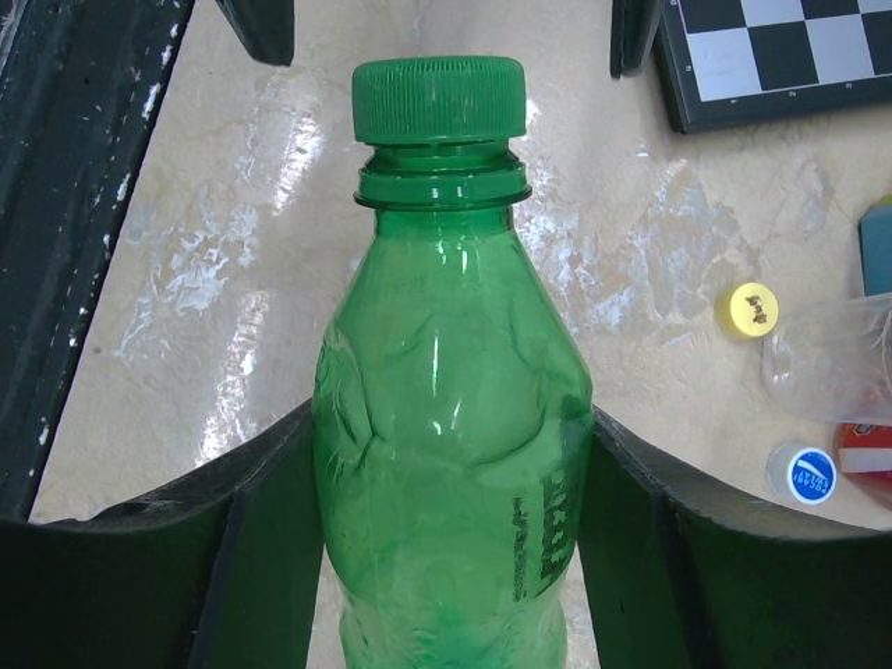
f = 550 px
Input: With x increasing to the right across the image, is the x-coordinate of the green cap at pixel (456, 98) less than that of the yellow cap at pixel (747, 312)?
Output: yes
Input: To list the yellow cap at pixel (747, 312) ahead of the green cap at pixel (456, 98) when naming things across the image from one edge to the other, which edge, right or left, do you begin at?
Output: right
